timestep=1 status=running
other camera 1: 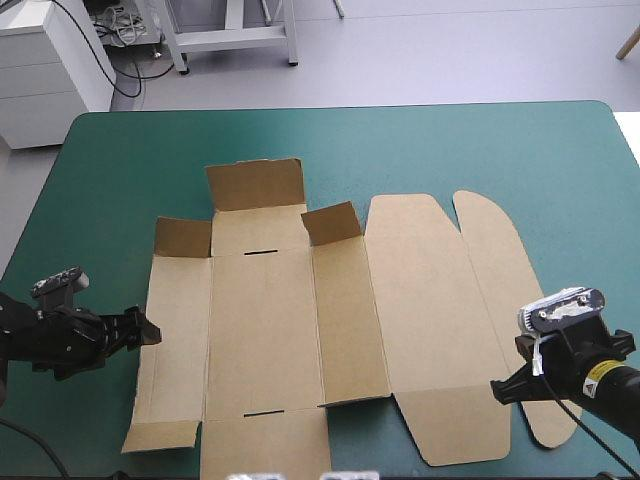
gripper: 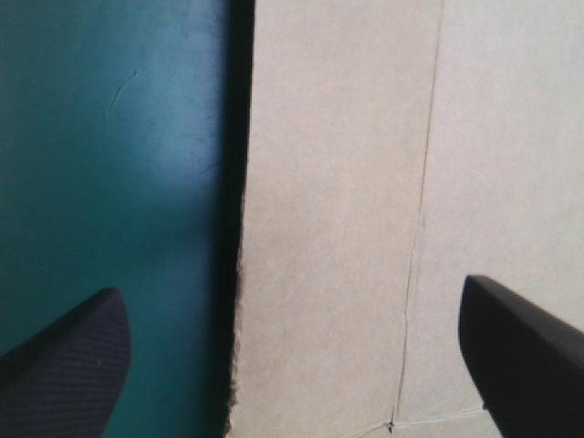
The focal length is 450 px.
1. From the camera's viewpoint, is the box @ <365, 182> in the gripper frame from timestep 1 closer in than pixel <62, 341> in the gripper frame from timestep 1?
No
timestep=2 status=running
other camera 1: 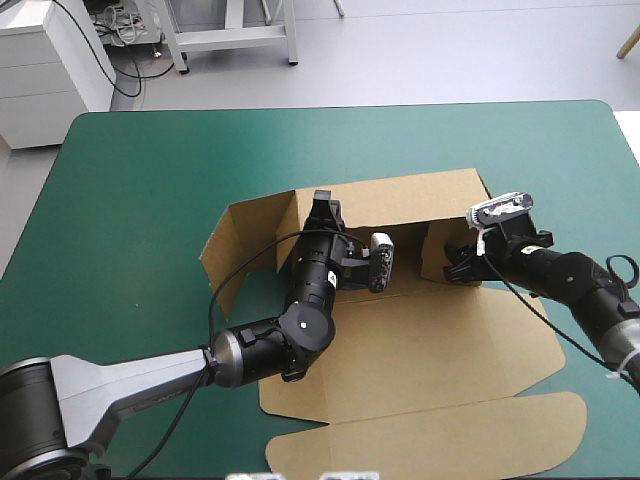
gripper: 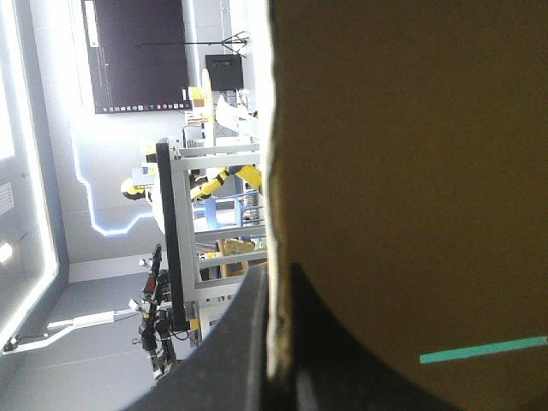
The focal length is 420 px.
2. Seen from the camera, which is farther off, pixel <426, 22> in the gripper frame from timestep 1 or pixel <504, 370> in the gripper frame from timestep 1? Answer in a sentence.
Pixel <426, 22> in the gripper frame from timestep 1 is further away.
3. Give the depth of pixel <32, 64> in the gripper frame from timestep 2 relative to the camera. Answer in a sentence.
That's 490.4 centimeters.
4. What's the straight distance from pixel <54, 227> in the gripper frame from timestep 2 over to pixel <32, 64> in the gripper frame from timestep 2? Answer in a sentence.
I get 189.8 centimeters.
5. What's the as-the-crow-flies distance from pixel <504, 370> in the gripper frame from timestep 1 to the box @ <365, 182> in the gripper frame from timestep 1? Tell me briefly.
Approximately 12.0 centimeters.
